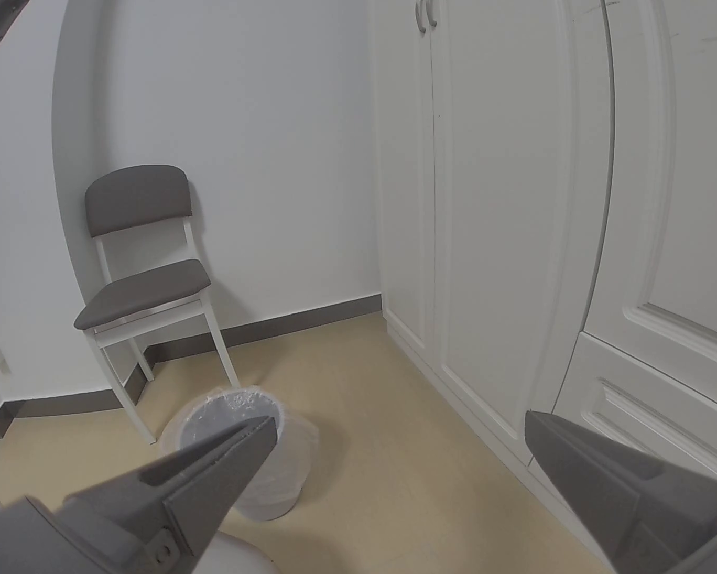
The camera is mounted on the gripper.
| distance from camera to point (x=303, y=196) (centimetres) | 108 |
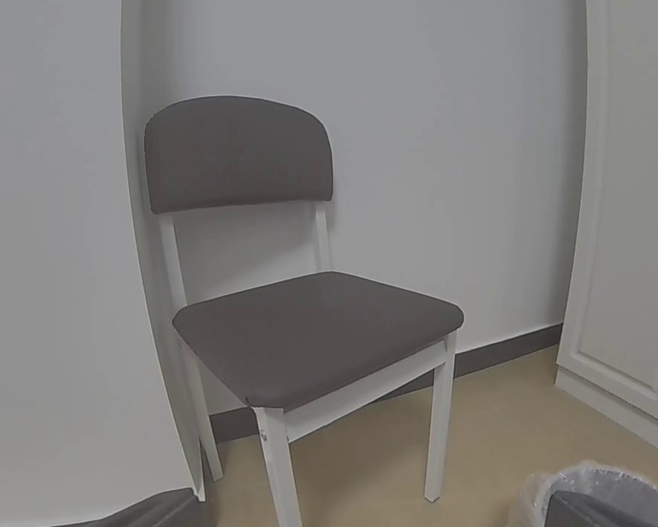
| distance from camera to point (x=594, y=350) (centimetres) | 91 |
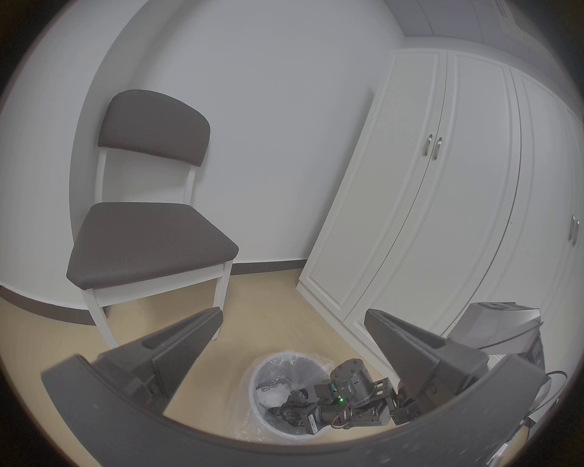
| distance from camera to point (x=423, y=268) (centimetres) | 51 |
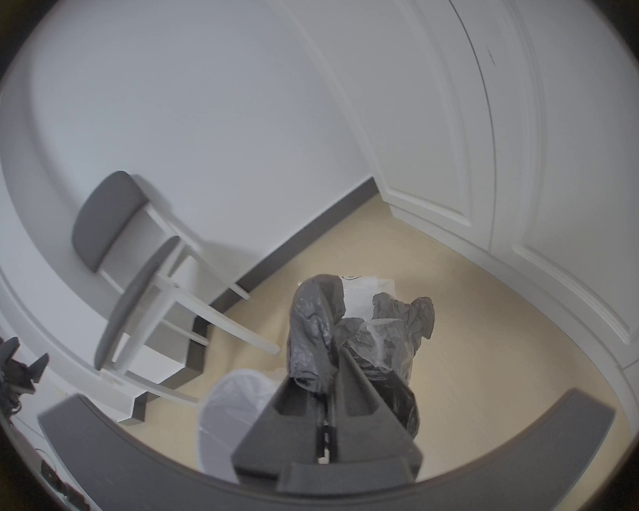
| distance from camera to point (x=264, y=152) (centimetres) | 59 |
